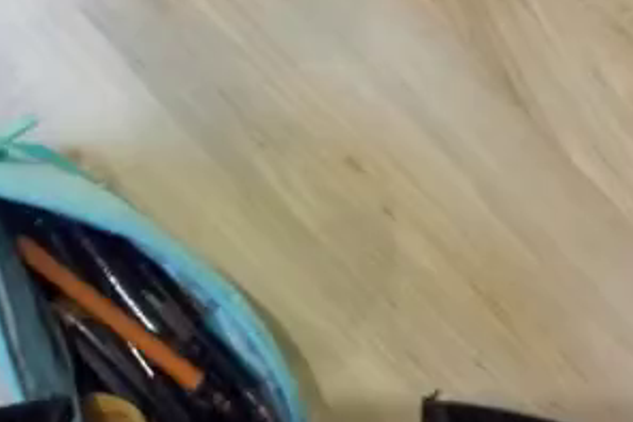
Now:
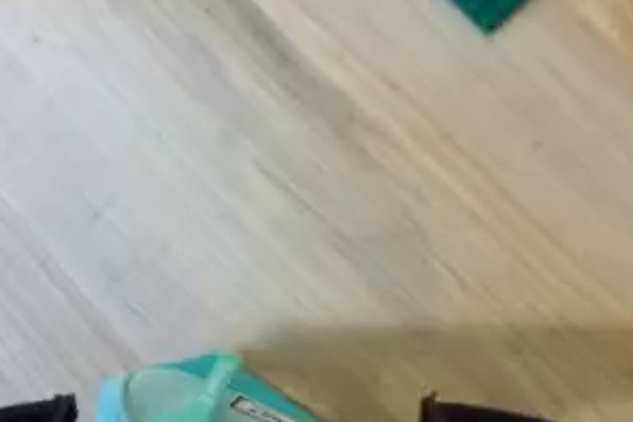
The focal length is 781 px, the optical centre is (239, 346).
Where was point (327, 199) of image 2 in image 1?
[130, 34]
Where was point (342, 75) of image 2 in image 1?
out of view
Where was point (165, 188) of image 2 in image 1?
[13, 27]
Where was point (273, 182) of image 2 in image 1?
[92, 22]
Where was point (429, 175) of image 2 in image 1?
[205, 17]
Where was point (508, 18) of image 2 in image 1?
out of view
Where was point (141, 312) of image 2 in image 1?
out of view
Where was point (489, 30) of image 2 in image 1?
out of view
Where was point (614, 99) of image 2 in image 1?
out of view
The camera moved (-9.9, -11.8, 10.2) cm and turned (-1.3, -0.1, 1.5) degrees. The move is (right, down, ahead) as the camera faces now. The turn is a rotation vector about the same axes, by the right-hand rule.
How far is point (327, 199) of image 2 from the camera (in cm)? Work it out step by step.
In image 1: (130, 34)
Lens distortion: small
With the camera's turn undone = (130, 34) rotated by (1.3, 0.1, -1.5) degrees = (122, 16)
Shift in x = 122 - 327 = -205 px
Pixels from centre = 122 - 239 = -117 px
Depth = (focal length * move right - pixels from centre * move ahead) / shift = (781 * (-9.9) - (-117) * 10.2) / (-205) = (-7731.9 - (-1193.4)) / (-205) = -6538.5 / (-205) = 31.9 cm
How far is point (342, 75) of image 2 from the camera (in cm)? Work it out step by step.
In image 1: out of view, so can't triangulate
Depth by eye: about 32.3 cm
